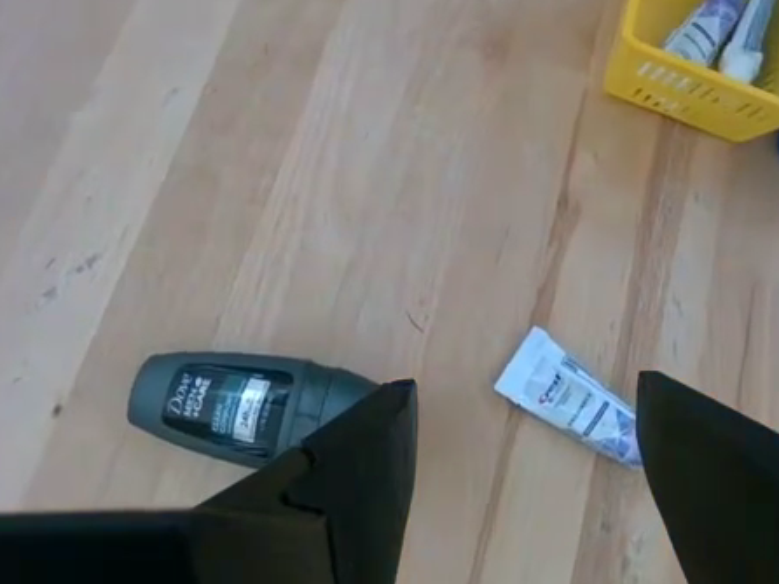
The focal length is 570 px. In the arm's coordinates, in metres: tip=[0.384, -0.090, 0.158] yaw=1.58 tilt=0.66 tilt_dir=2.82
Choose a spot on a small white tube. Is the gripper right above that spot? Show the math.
Small white tube: pixel (739, 62)
Going straight down, the gripper lands at: (408, 424)
Error right in the picture ~ 0.178 m
Error up in the picture ~ 0.200 m
Picture right, in the arm's axes = (cos(yaw), sin(yaw)) = (cos(1.58), sin(1.58)) = (-0.009, 1.000)
Picture up, in the arm's axes = (-sin(yaw), cos(yaw)) = (-1.000, -0.009)
Move = error right * picture right + error up * picture up = 0.178 * (-0.009, 1.000) + 0.200 * (-1.000, -0.009) = (-0.202, 0.176) m
New position = tip + move = (0.384, -0.090) + (-0.202, 0.176) = (0.182, 0.086) m
Length of the move = sqrt((-0.202)**2 + 0.176**2) = 0.268 m
Lined up (within 0.02 m)? 0.268 >= 0.02, so no
